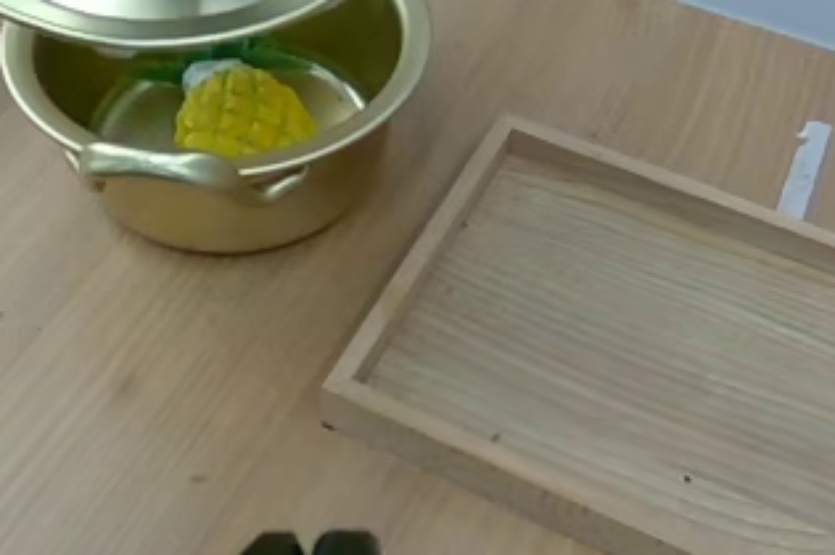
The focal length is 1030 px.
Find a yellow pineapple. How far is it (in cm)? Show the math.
Location: (239, 112)
Edges: (177, 121), (299, 98)
Span in the image = √((299 − 177)² + (121 − 98)²) = 124 px
Physical span ≈ 4.8 cm
Distance = focal length × physical span ÷ span in the image = 1030 × 4.8 ÷ 124 = 39.9 cm
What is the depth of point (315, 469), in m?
0.36
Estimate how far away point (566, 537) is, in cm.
35.2
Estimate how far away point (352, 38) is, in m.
0.46
